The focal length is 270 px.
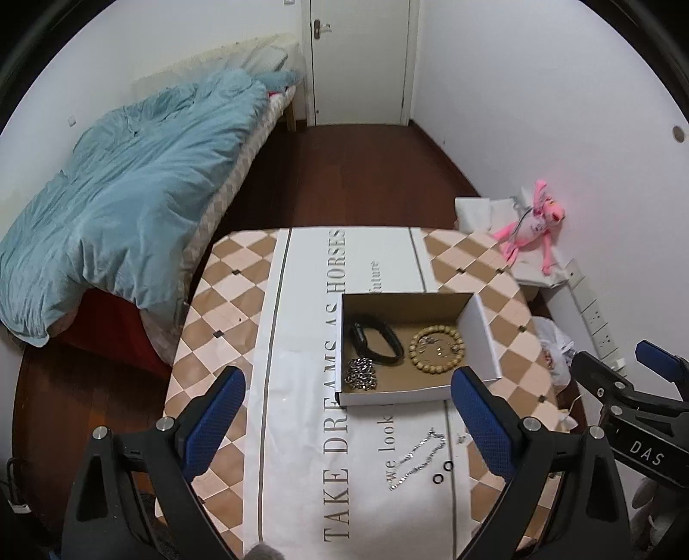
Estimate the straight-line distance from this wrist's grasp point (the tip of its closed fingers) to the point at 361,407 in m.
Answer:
0.198

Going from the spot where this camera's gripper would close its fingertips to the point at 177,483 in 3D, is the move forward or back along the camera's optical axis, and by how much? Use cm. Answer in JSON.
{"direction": "back", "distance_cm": 8.8}

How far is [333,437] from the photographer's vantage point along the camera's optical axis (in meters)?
0.277

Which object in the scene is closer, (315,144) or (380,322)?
(380,322)

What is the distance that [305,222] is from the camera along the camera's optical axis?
1.202 m

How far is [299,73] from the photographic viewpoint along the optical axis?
1.516 metres

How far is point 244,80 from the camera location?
1037 mm

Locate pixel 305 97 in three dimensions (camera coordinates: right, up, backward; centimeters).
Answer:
(-35.9, 171.4, -182.4)

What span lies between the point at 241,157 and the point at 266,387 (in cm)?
74.2

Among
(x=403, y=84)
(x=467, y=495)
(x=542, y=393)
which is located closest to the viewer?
(x=467, y=495)

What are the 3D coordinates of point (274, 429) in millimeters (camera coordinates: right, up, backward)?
(-87, -164, -279)

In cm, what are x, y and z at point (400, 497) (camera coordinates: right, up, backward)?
(6.1, -23.3, -23.0)

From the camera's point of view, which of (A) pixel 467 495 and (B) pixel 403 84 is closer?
(A) pixel 467 495

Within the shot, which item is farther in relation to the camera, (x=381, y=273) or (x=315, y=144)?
(x=315, y=144)

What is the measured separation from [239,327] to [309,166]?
4.798 ft

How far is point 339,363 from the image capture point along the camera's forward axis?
0.260m

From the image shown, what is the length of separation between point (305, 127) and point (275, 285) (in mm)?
2262

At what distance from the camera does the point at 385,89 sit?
5.886 ft

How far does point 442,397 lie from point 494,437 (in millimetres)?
238

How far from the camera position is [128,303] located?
1.201ft

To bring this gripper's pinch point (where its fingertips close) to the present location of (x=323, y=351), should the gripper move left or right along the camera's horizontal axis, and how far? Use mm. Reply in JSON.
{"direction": "left", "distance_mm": 31}

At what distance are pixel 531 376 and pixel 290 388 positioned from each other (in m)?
0.347

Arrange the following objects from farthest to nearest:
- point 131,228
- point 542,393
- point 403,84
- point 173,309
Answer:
point 403,84, point 173,309, point 131,228, point 542,393

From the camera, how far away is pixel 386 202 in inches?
51.44

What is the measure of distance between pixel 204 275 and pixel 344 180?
1.213 m

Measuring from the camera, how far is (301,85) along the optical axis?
5.614ft

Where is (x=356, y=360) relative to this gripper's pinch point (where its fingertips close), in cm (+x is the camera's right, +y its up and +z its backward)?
(1.2, -5.1, -20.0)
